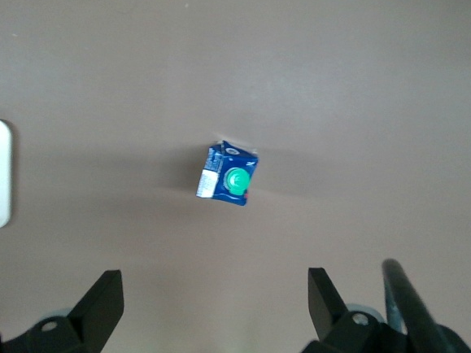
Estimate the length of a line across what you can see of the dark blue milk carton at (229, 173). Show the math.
Physical size ≈ 6.3 cm
Endpoints: (204, 166), (249, 179)
Apparent size = √((249 − 204)² + (179 − 166)²) = 47 px
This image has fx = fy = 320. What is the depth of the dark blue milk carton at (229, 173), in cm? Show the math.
Depth = focal length × physical size ÷ apparent size = 320 × 6.3 ÷ 47 = 42.9 cm
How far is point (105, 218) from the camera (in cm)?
63.1
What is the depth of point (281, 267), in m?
0.65
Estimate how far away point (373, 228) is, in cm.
63.9
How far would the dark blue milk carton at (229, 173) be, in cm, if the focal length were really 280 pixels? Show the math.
Depth = focal length × physical size ÷ apparent size = 280 × 6.3 ÷ 47 = 37.5 cm
